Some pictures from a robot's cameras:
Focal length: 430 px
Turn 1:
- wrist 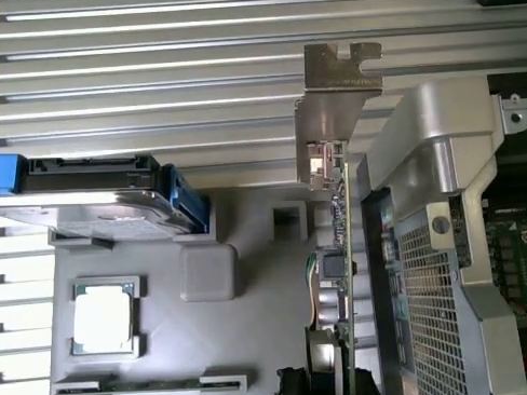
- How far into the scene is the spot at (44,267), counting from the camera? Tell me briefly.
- Roughly 37.0 cm.
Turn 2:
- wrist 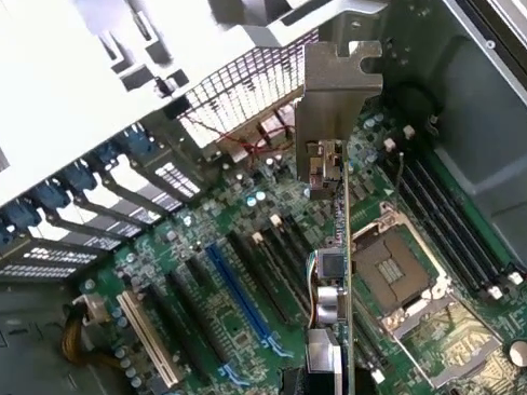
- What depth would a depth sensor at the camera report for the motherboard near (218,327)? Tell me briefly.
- It's about 35.4 cm away.
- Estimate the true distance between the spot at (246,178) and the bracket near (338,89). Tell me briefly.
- 26.5 cm or so.
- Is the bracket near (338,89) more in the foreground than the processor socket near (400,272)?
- yes
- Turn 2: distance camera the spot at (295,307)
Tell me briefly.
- Estimated at 34.9 cm.
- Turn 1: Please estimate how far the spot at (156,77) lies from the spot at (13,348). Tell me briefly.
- Just about 26.5 cm.
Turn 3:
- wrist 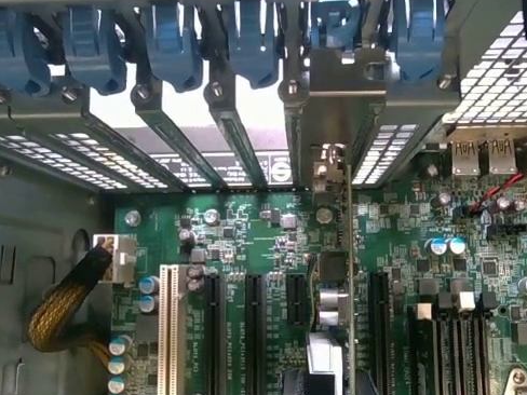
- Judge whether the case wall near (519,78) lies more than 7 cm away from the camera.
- yes
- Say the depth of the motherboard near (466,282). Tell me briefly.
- About 20.5 cm from the camera.
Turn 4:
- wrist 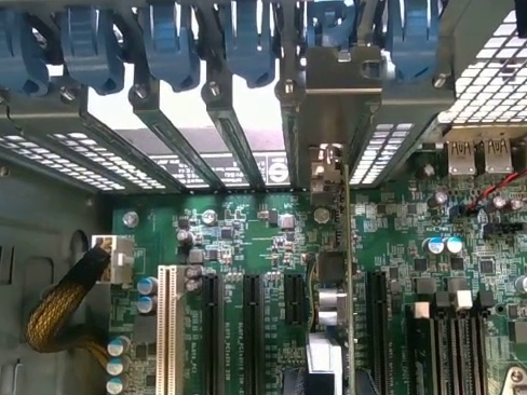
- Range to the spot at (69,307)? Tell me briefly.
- The depth is 15.6 cm.
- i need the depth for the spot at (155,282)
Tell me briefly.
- Somewhere near 21.9 cm.
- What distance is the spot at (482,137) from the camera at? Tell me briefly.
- Approximately 19.9 cm.
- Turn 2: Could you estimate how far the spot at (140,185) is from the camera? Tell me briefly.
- Approximately 29.8 cm.
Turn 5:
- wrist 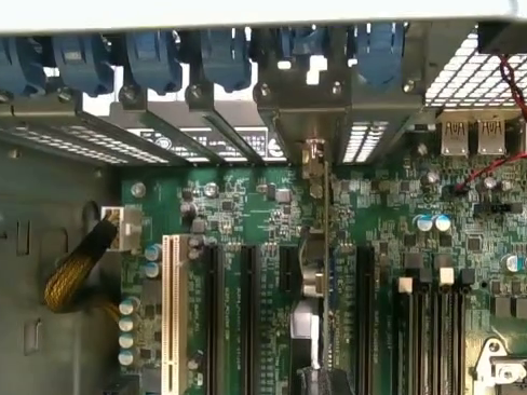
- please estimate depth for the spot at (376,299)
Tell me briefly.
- Depth: 22.2 cm.
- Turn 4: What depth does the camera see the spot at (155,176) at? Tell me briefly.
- The spot at (155,176) sits about 19.6 cm away.
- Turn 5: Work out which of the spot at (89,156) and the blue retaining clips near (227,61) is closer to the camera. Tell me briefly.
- Should be the blue retaining clips near (227,61).
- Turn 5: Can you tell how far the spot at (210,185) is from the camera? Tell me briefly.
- About 23.9 cm.
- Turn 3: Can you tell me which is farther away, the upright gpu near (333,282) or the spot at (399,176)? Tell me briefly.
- I think the spot at (399,176).
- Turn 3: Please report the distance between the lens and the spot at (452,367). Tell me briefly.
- Around 19.6 cm.
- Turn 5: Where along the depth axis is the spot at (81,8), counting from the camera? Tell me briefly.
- That's 8.9 cm.
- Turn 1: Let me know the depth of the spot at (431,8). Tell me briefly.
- Roughly 40.9 cm from the viewpoint.
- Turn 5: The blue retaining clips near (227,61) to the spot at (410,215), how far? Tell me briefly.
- Somewhere around 14.7 cm.
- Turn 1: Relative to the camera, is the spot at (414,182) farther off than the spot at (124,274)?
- no
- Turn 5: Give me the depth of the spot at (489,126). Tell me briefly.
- 20.4 cm or so.
